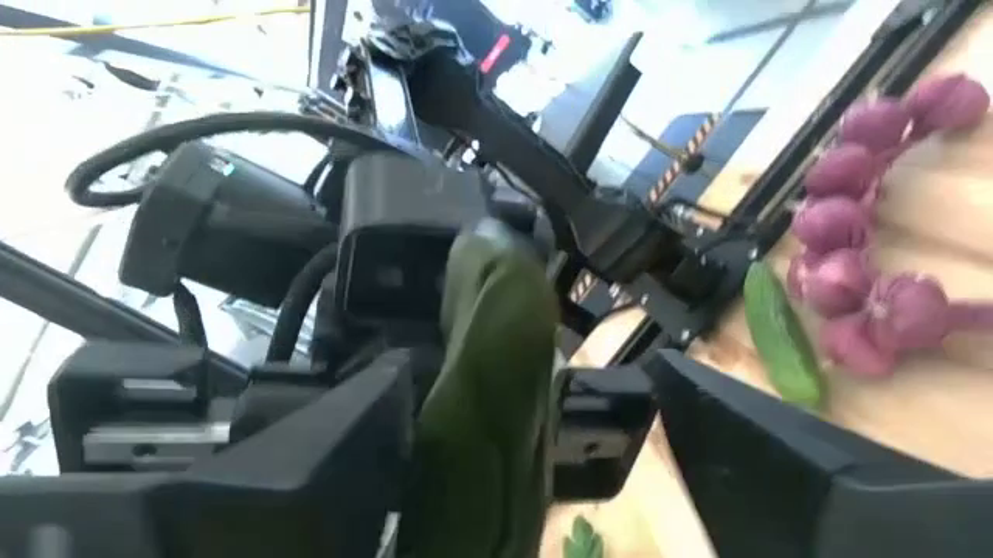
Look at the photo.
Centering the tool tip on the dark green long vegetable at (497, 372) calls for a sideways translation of 1 cm to the left.
